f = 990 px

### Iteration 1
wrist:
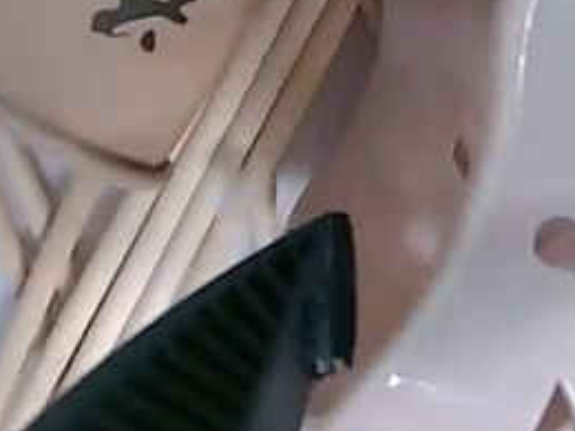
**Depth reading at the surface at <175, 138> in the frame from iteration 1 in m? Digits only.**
0.16


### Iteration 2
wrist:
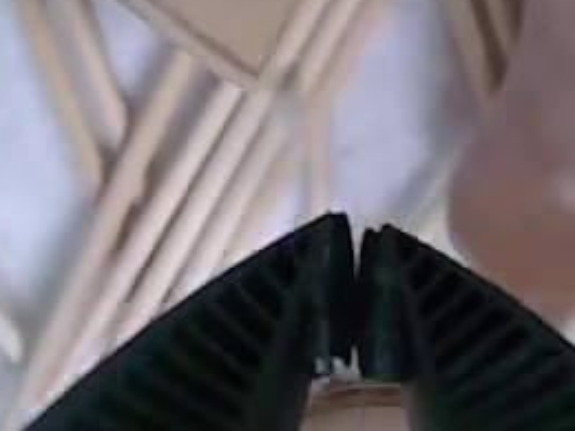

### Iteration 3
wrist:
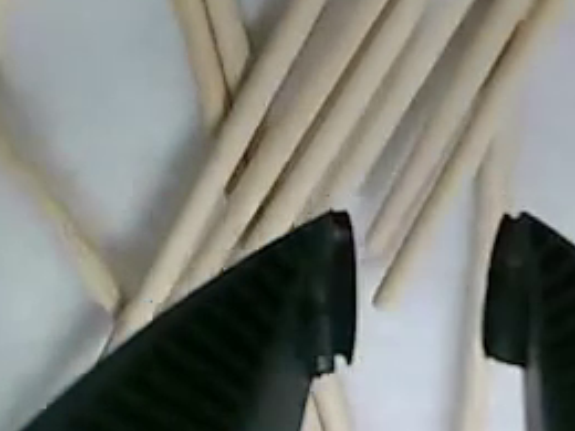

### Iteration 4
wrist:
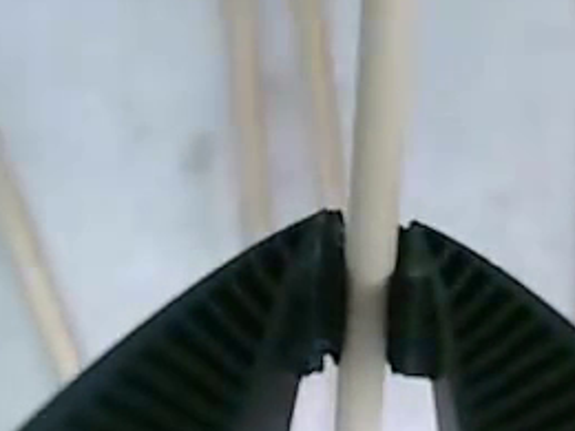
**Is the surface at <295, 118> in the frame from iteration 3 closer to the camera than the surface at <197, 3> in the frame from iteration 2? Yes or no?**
No.


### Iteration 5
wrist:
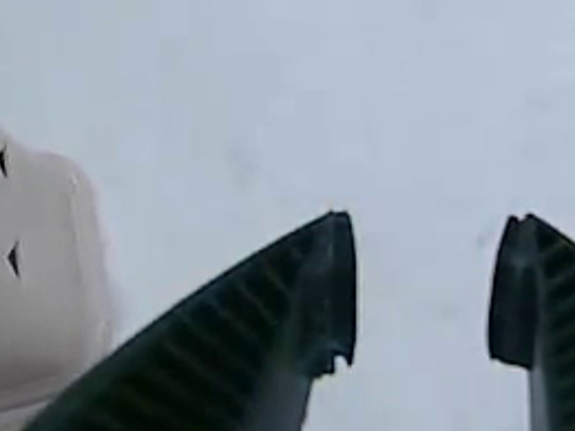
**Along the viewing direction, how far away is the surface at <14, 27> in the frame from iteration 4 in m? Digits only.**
0.20

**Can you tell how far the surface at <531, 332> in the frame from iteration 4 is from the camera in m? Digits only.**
0.11


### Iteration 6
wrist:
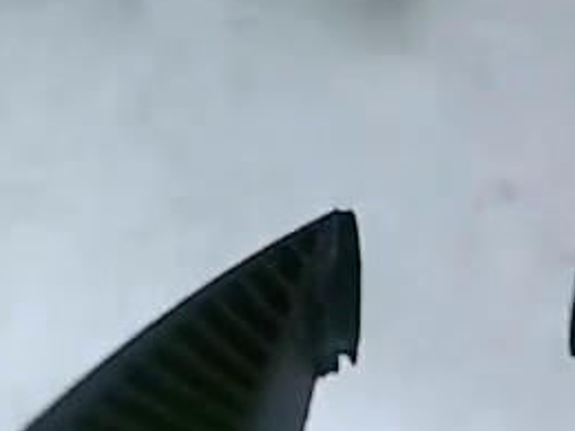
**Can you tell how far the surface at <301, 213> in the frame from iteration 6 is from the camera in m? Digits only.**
0.16

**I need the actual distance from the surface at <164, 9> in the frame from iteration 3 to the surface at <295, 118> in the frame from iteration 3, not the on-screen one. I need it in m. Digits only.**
0.03

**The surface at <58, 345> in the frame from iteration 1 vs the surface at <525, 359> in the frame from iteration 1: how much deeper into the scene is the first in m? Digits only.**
0.08

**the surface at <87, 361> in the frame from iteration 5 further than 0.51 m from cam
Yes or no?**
No.

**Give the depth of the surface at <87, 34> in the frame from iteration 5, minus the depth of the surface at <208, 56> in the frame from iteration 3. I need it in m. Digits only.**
0.14

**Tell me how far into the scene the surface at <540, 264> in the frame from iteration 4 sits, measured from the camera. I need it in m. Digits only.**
0.21

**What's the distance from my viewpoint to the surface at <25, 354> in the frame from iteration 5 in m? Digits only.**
0.26

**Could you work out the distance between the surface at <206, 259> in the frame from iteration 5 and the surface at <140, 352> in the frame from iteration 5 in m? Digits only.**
0.19

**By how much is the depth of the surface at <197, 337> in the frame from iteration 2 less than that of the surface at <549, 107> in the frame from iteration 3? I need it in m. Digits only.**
0.08

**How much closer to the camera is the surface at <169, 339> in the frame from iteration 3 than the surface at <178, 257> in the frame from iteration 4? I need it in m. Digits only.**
0.10

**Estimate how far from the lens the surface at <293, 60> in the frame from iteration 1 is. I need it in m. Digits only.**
0.20

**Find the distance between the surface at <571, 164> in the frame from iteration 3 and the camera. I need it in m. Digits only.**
0.19

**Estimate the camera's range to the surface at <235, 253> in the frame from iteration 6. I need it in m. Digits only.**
0.16

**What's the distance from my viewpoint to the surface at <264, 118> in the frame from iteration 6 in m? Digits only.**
0.15

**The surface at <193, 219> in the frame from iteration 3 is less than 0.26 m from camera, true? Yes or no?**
Yes.

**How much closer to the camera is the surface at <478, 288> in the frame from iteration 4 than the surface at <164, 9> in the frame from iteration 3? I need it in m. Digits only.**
0.07

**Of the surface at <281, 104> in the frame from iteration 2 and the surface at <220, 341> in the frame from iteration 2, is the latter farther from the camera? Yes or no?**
No.

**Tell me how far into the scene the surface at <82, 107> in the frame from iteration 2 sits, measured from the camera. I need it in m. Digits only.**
0.22

